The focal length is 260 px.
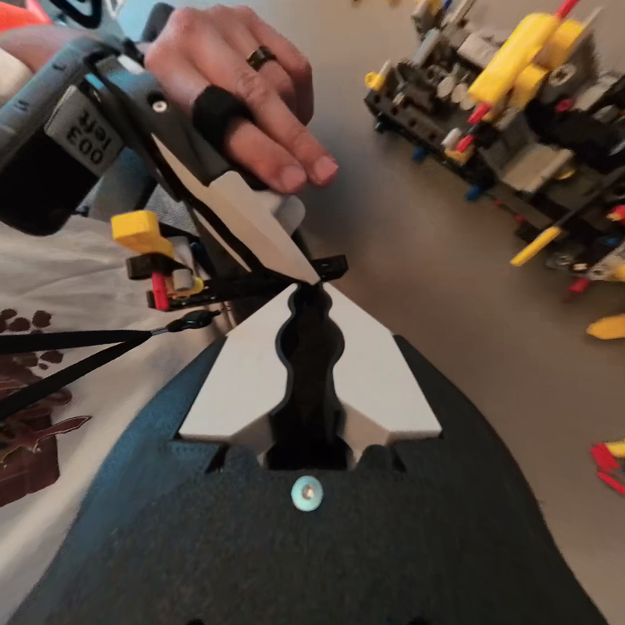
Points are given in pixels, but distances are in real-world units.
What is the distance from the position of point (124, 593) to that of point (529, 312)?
0.742 feet

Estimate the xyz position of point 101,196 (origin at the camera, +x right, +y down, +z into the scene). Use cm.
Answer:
(-33.7, -18.5, 41.8)

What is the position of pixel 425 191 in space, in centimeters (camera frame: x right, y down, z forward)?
(8.5, -9.0, 19.6)

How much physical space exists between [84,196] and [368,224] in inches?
7.84

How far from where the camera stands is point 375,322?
0.336 feet

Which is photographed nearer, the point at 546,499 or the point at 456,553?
the point at 456,553

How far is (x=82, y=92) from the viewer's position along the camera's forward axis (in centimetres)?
14.1

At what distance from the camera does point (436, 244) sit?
0.20 metres

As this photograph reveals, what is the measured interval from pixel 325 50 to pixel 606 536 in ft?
1.35

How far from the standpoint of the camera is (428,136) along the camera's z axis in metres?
0.17

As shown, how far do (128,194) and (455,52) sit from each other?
1.464 ft

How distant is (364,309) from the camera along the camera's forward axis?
233mm

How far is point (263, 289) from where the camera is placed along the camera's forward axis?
0.14 metres

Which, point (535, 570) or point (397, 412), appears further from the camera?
point (397, 412)

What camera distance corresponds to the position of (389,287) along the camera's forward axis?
220 mm

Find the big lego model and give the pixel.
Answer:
(514,111)

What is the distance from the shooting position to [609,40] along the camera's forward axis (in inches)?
5.57

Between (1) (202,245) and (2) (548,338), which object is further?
(1) (202,245)
